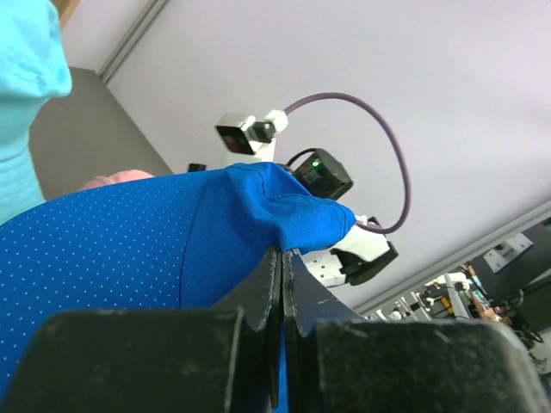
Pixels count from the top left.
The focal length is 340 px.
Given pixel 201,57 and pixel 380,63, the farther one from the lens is pixel 201,57.
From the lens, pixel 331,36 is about 81 centimeters away.
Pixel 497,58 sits 71 centimeters from the camera.
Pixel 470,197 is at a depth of 80 centimeters.
